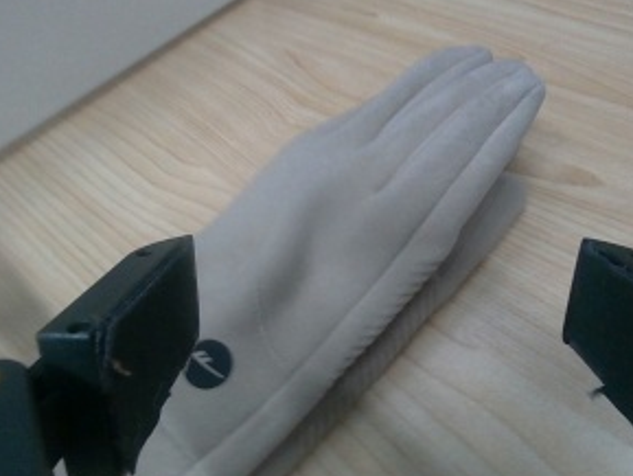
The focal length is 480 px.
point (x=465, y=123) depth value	169 millimetres
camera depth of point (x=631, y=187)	192 millimetres
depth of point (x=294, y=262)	165 millimetres
